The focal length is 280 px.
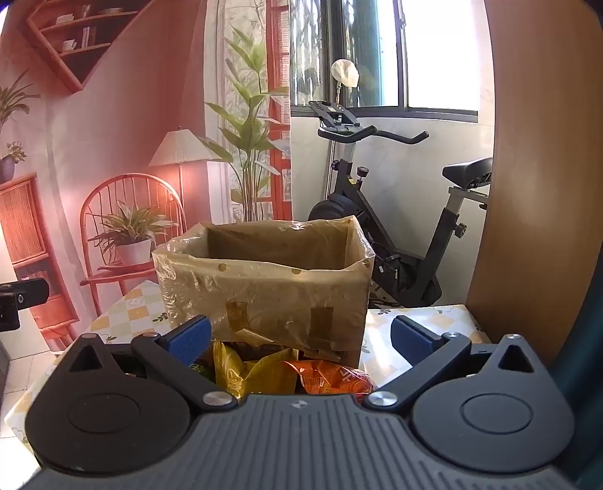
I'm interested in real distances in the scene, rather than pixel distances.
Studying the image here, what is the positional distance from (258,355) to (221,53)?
1.01m

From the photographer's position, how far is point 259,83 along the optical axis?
0.97 metres

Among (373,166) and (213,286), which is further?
(373,166)

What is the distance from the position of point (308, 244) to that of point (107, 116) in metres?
0.79

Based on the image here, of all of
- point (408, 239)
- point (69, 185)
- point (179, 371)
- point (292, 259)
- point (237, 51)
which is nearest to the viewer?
point (179, 371)

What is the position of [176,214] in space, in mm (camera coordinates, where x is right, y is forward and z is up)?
(-450, 953, 123)

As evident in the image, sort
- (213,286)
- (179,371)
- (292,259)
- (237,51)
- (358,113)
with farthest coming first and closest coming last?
1. (358,113)
2. (237,51)
3. (292,259)
4. (213,286)
5. (179,371)

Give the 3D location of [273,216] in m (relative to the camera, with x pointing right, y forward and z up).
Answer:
(-0.115, 1.215, 0.139)

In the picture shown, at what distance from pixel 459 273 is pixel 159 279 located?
49.02 inches

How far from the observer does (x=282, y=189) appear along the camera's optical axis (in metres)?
1.20

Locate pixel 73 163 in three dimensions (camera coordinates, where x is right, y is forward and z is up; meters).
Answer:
(-0.734, 0.660, 0.276)

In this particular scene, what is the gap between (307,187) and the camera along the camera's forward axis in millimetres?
1656

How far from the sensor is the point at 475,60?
0.88m

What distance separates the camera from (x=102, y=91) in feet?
2.09

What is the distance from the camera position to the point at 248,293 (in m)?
0.35

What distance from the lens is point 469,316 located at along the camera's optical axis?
562 mm

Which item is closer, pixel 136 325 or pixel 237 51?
pixel 136 325

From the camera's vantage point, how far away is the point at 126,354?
2.99 inches

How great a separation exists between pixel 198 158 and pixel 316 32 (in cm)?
133.5

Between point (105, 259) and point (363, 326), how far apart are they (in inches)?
36.13

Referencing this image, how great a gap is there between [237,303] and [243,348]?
82mm

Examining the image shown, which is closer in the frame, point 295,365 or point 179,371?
point 179,371

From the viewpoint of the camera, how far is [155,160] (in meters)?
0.84
